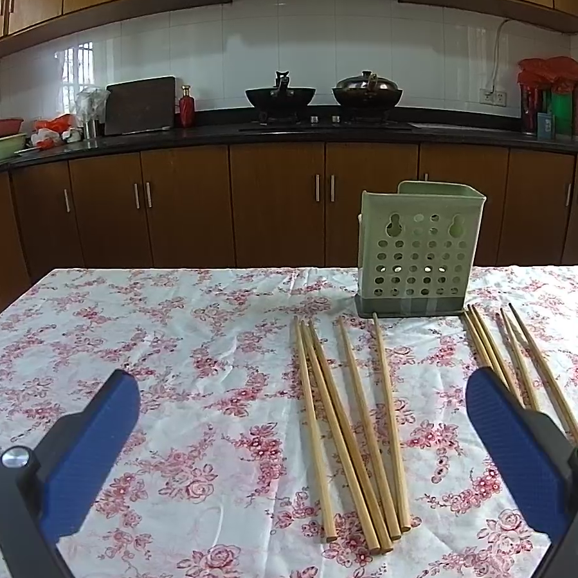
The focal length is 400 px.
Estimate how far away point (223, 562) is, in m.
0.171
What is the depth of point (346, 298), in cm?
47.6
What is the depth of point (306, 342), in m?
0.380
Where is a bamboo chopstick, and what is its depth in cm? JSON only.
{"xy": [347, 345], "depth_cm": 37.3}
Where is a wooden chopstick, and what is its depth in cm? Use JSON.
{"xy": [305, 371], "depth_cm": 33.6}
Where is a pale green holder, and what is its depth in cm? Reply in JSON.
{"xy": [419, 232], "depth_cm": 39.3}
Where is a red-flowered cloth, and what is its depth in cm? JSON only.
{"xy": [201, 554], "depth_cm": 17.5}
